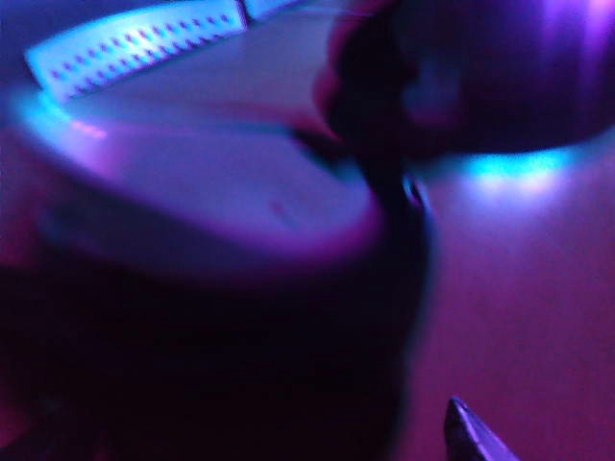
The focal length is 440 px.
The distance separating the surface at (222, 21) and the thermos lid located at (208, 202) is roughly 0.727 m.
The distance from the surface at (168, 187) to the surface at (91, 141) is 0.175 m.
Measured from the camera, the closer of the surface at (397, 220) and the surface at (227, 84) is the surface at (397, 220).
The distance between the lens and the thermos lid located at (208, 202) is 0.443 m.
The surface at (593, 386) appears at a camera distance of 0.268 m.
